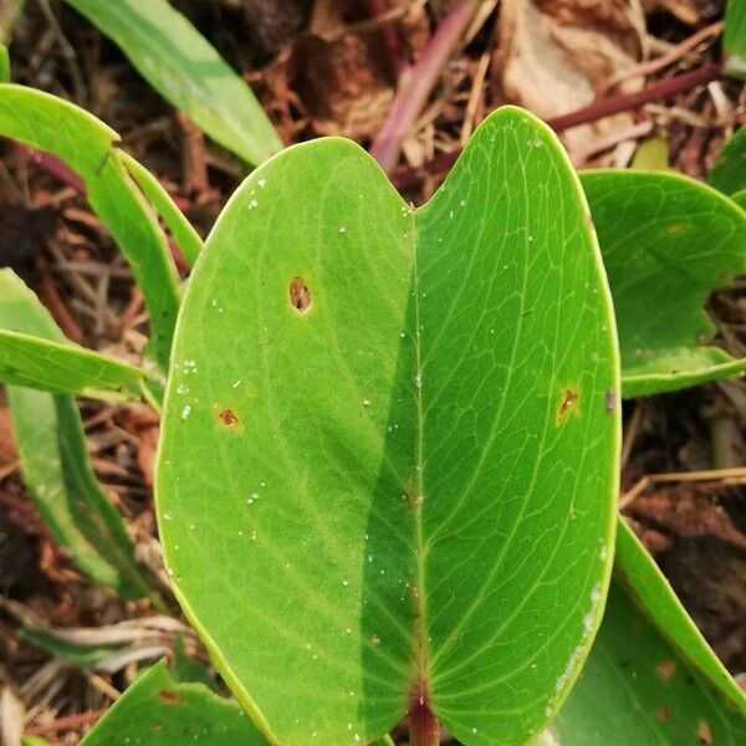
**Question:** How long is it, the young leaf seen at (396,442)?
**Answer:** The object referred to as the young leaf seen at (396,442) is roughly 7.3 cm long.

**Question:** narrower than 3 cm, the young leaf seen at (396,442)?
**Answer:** No.

